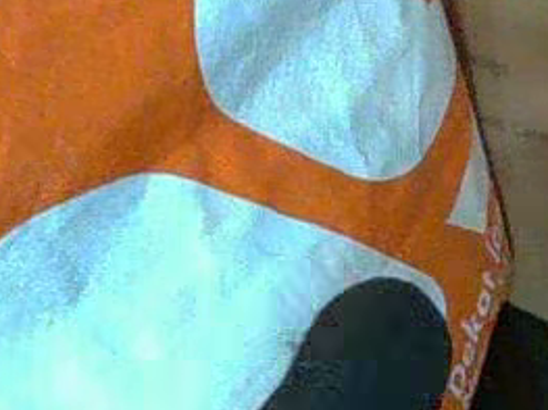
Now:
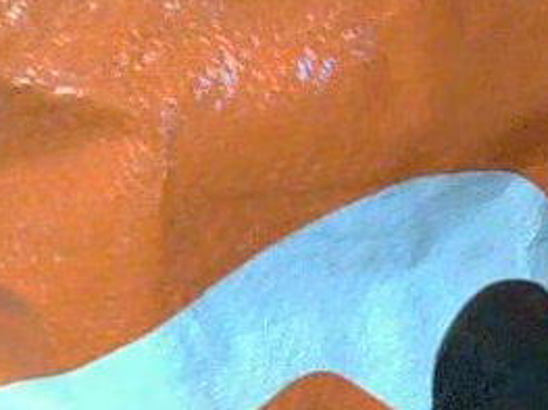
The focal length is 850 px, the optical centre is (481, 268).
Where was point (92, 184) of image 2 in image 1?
out of view
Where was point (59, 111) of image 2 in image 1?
out of view
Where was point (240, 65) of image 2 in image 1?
out of view
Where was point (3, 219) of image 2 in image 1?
out of view
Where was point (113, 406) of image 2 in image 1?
out of view
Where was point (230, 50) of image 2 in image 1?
out of view
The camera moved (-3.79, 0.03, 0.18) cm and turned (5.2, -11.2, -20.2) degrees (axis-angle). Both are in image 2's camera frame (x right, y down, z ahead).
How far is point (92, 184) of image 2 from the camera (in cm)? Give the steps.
Match in image 1: out of view, so can't triangulate
Depth ≈ 16.1 cm
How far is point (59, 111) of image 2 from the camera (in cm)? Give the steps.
Match in image 1: out of view, so can't triangulate
Depth ≈ 15.5 cm
